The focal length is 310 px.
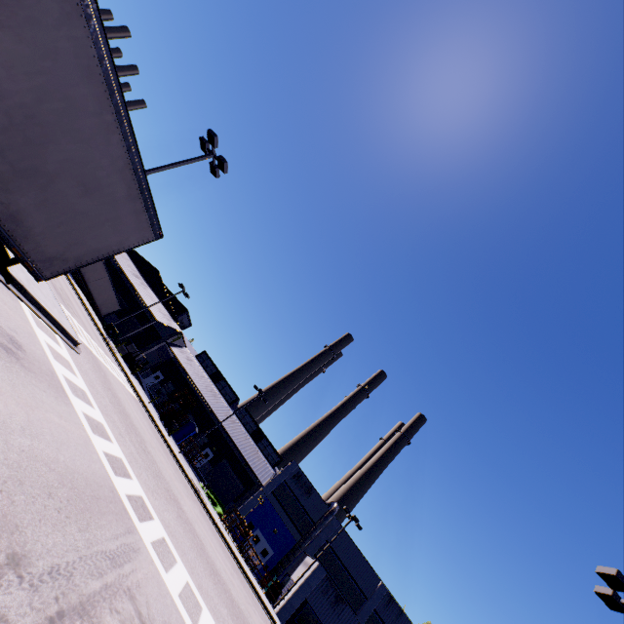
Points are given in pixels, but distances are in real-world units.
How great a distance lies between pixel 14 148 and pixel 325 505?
1670 inches

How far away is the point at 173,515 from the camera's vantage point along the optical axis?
12.6m

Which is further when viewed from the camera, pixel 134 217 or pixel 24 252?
pixel 134 217

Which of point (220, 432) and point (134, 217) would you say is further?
point (220, 432)

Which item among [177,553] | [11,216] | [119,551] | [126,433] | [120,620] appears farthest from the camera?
[126,433]

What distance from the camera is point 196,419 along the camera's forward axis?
153 ft

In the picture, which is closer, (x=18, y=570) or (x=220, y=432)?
(x=18, y=570)

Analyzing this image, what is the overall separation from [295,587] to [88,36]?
120 ft

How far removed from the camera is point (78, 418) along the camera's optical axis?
336 inches

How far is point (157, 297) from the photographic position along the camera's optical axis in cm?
4834

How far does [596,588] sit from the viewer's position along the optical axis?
35.4ft

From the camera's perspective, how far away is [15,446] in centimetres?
481

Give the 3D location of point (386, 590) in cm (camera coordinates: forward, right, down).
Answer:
(3466, 829, 3092)

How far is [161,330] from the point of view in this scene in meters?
46.3

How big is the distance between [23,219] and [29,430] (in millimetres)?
3860

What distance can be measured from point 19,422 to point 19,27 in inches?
234

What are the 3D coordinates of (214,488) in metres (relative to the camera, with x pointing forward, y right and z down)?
(42.78, -13.30, 24.26)

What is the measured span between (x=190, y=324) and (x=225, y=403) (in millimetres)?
14582

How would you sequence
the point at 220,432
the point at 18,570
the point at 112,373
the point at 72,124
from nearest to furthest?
the point at 18,570 < the point at 72,124 < the point at 112,373 < the point at 220,432

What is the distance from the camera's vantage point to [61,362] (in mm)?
10477

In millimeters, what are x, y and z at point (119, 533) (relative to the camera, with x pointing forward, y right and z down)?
(6547, -4041, 4654)

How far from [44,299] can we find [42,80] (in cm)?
1051

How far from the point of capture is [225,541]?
24.2m
